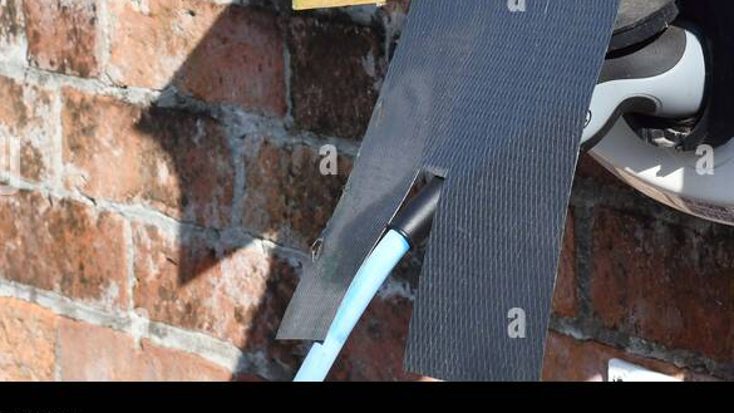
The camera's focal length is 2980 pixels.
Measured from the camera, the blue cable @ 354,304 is 1.89 m away.
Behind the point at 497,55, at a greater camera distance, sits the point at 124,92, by 0.85 m.
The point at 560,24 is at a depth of 1.91 m.
